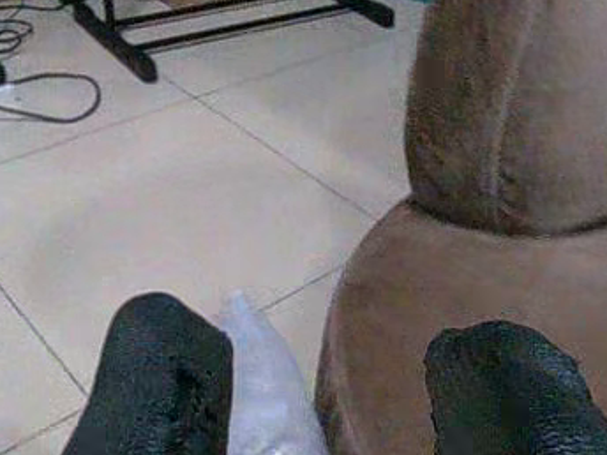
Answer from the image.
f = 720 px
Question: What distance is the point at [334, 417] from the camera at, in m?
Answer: I'd estimate 0.458m.

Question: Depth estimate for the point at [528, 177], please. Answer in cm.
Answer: Somewhere near 52.2cm.

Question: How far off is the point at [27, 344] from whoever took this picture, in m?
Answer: Roughly 0.914m from the viewpoint.

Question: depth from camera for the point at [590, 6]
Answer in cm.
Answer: Estimated at 47.9cm.

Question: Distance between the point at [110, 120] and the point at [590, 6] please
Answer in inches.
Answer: About 40.6in.

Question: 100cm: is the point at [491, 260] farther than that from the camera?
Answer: no

